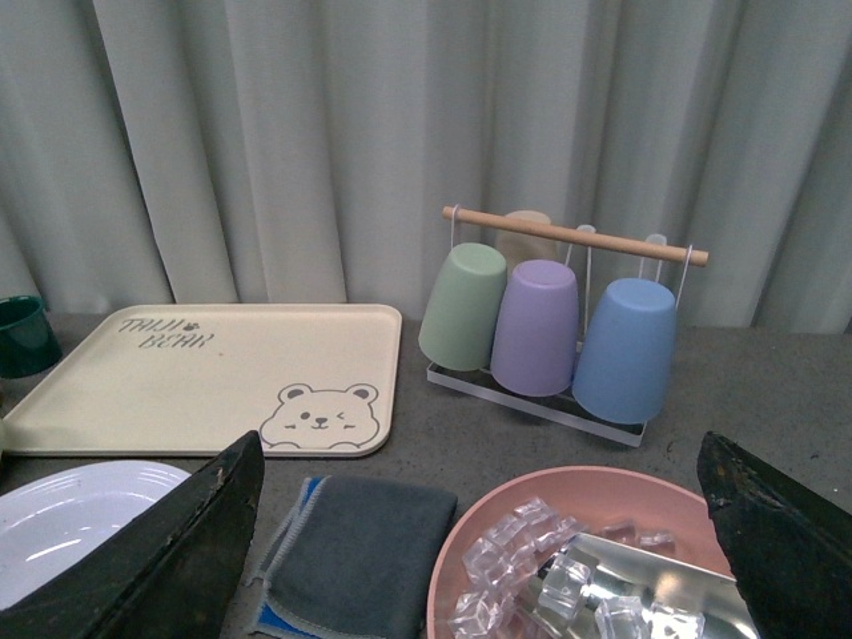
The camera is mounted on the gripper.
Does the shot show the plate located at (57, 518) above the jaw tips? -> No.
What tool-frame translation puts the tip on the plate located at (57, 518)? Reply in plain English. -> Approximately 0.297 m to the left, 0.267 m down and 0.204 m forward.
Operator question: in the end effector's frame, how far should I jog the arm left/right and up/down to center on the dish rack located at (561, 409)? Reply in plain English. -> To center the dish rack located at (561, 409) on the tool axis, the gripper moves 0.123 m to the right and 0.261 m down.
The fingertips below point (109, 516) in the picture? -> No.
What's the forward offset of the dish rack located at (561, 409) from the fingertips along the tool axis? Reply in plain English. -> About 0.333 m along the axis.
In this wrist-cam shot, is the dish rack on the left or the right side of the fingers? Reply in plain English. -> The dish rack? right.
